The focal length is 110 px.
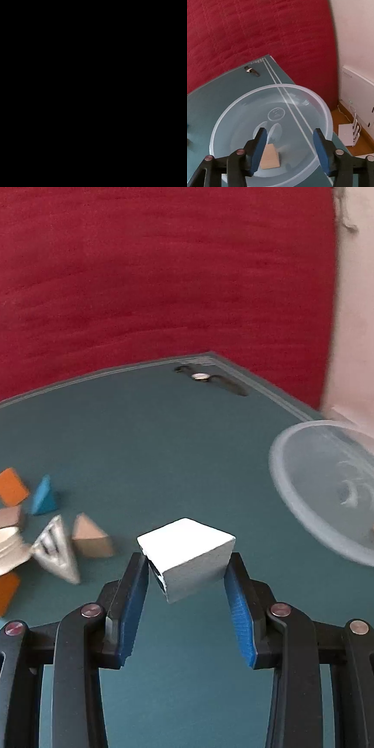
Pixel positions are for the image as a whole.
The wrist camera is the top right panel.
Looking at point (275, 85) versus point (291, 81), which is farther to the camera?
point (291, 81)

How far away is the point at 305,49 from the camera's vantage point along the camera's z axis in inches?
27.35

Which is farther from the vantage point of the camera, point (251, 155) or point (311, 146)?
point (311, 146)

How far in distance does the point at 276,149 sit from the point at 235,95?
0.253m

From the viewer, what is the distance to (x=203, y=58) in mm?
567

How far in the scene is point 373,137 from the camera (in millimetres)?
569

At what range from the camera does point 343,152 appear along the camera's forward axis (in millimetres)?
66

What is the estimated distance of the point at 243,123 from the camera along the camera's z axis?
0.237 m

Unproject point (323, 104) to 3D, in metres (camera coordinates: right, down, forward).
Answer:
(0.073, 0.018, 0.179)

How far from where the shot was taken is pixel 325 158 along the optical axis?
68mm

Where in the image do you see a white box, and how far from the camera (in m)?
(361, 95), 0.639 m

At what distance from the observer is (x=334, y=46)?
0.730 meters

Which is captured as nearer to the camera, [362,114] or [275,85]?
[275,85]

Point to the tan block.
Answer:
(270,157)

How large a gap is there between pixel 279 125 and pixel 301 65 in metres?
0.612

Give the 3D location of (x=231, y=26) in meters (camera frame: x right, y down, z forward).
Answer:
(-0.293, -0.394, 0.523)

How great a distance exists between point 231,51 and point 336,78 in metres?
0.844

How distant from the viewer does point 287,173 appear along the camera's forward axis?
129 millimetres

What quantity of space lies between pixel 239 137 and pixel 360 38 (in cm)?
74.9
